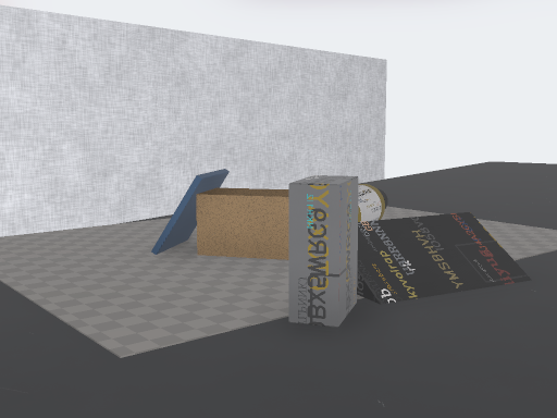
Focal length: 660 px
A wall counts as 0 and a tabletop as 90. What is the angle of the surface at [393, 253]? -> 58 degrees
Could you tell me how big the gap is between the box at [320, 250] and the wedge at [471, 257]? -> 1.2 centimetres
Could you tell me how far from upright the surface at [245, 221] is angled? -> 0 degrees
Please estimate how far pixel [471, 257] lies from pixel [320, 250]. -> 17.0 centimetres
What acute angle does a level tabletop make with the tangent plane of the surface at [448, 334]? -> 0 degrees
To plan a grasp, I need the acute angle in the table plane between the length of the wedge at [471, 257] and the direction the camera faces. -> 63 degrees
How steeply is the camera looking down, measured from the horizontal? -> 8 degrees
